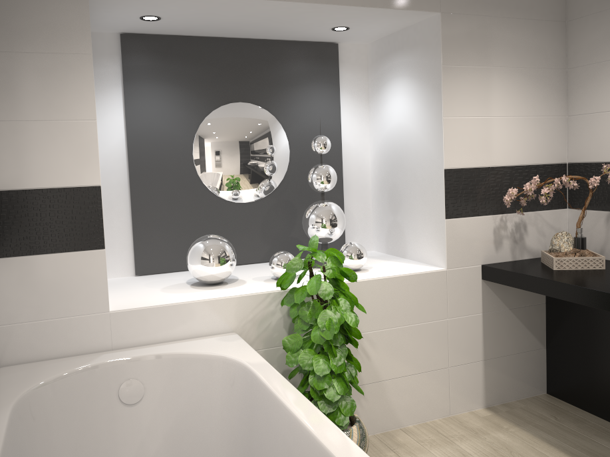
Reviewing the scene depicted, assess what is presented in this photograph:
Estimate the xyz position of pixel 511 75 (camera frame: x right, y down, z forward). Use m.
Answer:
(1.18, -0.88, 3.34)

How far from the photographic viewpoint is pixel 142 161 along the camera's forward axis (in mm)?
3413

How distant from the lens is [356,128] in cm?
394

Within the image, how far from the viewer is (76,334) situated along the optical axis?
2.58 meters

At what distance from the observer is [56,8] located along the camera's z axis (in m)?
2.44

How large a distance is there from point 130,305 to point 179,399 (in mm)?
486

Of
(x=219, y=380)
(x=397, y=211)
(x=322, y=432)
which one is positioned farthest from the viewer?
(x=397, y=211)

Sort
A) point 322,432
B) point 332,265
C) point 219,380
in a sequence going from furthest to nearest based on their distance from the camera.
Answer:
point 332,265, point 219,380, point 322,432

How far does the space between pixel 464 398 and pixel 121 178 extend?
234cm

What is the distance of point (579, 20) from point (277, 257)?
87.5 inches

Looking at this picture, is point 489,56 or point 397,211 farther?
point 397,211

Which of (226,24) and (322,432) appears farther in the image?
(226,24)

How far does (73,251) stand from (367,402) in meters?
1.68

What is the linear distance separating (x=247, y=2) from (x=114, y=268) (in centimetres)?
168

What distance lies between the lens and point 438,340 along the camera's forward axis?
10.8 feet

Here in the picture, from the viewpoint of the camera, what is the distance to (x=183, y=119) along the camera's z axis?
137 inches

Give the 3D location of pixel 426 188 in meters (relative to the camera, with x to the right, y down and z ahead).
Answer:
(0.70, -0.23, 3.40)

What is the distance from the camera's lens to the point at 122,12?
290cm

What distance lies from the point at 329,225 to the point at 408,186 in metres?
0.56

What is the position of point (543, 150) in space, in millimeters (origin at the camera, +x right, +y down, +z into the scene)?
(1414, -466, 3473)

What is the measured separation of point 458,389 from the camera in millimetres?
3381

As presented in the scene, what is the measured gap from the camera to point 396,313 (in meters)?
3.18

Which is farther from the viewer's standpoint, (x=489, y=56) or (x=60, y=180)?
(x=489, y=56)
